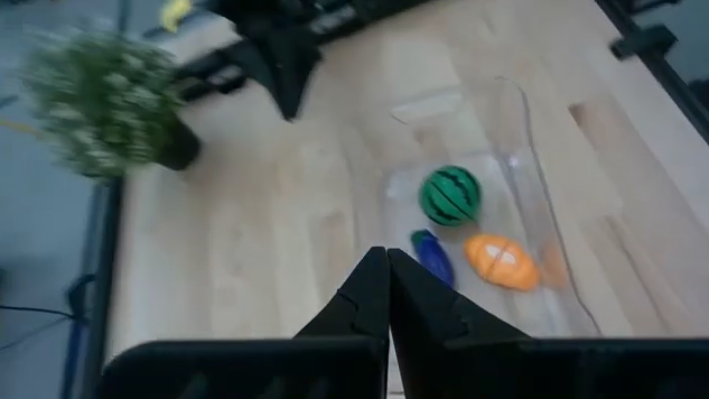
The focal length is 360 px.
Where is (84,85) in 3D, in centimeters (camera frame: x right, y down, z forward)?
(-28.9, -12.1, 38.7)

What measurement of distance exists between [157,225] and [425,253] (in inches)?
15.64

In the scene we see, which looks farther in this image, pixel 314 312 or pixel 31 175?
pixel 31 175

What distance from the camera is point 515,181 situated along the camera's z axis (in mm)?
395

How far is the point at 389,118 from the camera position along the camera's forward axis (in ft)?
1.581

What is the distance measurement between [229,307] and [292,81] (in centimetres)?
27.8

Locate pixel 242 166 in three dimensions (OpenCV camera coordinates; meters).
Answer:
(-0.162, -0.048, 0.526)

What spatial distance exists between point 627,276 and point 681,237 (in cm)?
6.1

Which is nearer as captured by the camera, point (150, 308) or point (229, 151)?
point (150, 308)

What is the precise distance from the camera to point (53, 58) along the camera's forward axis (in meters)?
0.381

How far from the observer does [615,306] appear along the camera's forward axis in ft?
1.054

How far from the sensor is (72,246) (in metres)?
1.870

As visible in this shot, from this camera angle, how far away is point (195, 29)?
2.273ft

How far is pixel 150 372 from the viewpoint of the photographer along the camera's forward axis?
3.6 cm

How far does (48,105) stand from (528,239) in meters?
0.530

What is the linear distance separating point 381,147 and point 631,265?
29.0 centimetres

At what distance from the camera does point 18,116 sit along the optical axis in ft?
8.233

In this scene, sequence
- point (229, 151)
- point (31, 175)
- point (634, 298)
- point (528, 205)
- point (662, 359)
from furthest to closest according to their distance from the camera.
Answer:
point (31, 175)
point (229, 151)
point (528, 205)
point (634, 298)
point (662, 359)

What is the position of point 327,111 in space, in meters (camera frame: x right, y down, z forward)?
(-0.038, -0.125, 0.519)

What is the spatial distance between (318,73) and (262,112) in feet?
0.343

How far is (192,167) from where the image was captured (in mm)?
558

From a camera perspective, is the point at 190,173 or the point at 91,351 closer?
the point at 91,351

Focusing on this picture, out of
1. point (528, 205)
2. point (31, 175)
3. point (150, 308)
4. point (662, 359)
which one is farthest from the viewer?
point (31, 175)
